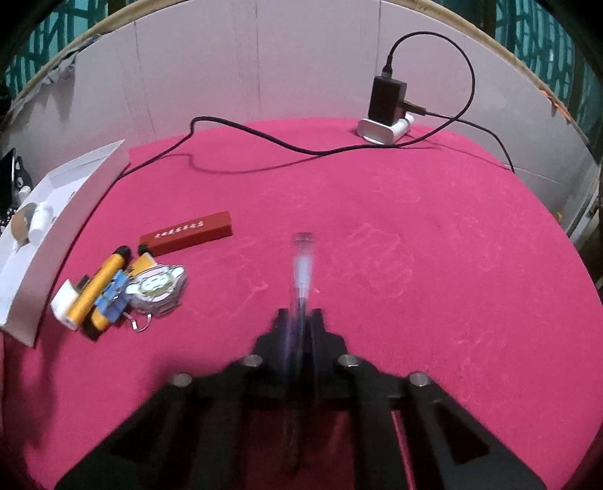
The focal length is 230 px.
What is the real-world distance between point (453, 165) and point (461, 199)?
9.3cm

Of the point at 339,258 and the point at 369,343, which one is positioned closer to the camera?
the point at 369,343

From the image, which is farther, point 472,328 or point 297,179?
point 297,179

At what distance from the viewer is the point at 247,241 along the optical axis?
16.9 centimetres

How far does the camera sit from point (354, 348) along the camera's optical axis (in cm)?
11.9

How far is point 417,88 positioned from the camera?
30.5 centimetres

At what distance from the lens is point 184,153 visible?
27.1cm

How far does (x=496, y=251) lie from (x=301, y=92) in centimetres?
35.1

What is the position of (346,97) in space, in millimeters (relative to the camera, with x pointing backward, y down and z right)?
(-322, -267, 81)

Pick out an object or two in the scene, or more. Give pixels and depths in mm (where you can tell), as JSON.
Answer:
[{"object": "clear pen", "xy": [302, 271]}, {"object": "pink table", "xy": [415, 245], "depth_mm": 167}]

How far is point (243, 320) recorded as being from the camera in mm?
130

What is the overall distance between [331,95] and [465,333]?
37.9 cm

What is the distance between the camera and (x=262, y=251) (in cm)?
16.3

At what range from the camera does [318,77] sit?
11.52 inches

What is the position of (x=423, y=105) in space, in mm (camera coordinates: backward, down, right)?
(-332, -287, 239)

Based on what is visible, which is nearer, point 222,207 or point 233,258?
point 233,258

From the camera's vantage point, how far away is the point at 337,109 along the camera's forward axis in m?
0.339

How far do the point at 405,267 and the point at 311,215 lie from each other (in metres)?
0.084
